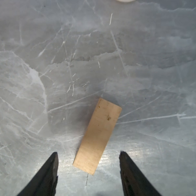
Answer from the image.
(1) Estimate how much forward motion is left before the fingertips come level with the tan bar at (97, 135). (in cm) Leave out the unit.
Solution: 2.3
